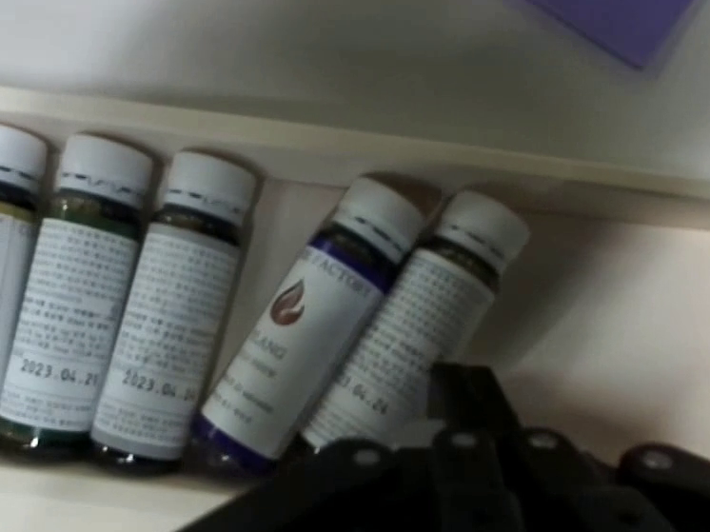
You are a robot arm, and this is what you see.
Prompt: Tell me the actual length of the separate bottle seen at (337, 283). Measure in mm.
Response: ~75 mm.

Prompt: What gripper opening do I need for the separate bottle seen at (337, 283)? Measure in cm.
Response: ~2.1 cm.

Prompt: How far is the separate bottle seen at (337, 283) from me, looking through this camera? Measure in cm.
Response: ~16.1 cm.

